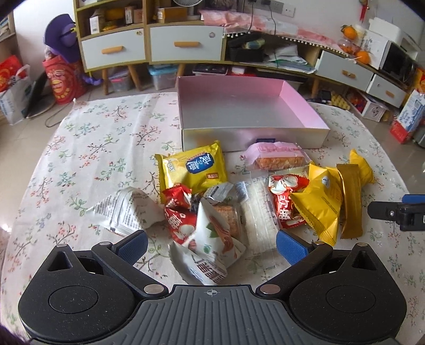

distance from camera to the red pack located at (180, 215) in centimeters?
19.5
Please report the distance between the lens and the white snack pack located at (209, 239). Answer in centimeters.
16.2
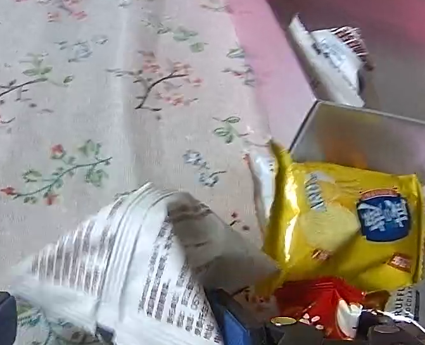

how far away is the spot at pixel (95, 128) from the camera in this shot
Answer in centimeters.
23.2
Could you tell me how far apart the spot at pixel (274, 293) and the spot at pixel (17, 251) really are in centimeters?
10.4
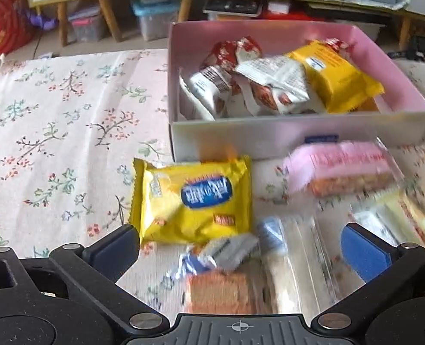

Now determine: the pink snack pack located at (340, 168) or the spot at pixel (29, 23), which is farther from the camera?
spot at pixel (29, 23)
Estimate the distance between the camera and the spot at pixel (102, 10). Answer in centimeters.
97.2
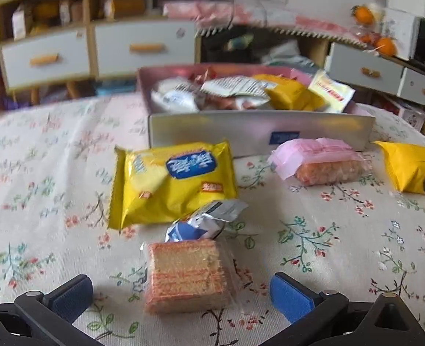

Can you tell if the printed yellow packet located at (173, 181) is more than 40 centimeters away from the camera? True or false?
false
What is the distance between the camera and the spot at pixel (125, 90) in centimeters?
102.6
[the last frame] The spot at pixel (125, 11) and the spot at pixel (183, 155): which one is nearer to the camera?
spot at pixel (183, 155)
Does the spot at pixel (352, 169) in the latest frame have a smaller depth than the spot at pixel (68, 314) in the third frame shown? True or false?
false
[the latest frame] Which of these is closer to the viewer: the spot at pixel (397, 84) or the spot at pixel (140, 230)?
spot at pixel (140, 230)
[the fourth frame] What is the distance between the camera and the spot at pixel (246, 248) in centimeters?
17.0
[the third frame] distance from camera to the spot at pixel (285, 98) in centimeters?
26.8
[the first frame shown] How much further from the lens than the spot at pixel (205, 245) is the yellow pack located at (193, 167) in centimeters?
7.1
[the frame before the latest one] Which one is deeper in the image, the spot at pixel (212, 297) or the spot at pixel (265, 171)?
spot at pixel (265, 171)
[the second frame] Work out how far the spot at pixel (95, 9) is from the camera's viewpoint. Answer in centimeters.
30.0
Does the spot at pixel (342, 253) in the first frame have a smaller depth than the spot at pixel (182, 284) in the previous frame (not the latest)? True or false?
true
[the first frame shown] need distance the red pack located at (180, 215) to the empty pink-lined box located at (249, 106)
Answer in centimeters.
29.2
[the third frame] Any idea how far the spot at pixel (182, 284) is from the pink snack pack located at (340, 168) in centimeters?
14.3
